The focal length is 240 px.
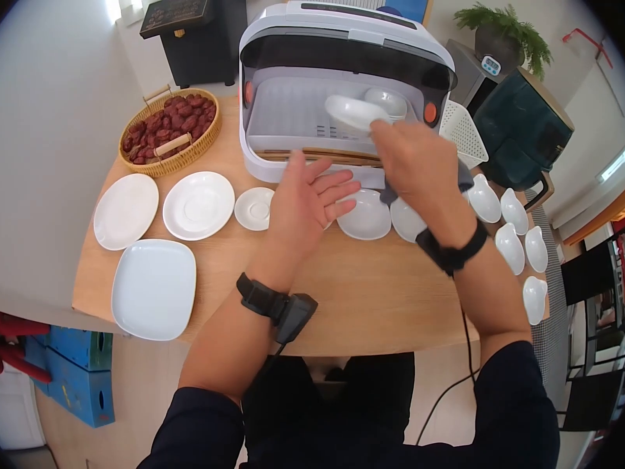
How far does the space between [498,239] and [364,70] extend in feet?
1.56

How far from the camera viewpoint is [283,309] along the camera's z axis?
0.962ft

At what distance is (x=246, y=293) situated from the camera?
28.5 centimetres

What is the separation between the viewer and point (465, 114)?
0.48 metres

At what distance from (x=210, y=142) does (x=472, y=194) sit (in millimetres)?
602

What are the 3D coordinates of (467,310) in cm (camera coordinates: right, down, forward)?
(22.5, 10.7, 28.0)

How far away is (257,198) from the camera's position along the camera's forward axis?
41.1cm

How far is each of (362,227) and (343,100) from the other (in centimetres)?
20.7

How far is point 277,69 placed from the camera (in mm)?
478

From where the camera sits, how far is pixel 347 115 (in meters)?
0.32

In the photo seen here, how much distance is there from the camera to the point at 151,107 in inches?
18.69

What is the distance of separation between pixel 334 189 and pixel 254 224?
14.8cm

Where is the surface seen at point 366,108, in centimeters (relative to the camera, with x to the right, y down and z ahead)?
(8.2, -18.9, 31.8)

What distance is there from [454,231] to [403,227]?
0.16 m

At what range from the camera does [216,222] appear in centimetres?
38.7

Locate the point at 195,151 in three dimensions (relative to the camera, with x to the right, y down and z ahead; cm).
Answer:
(-24.4, -17.5, 43.7)

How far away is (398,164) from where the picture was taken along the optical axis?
9.56 inches
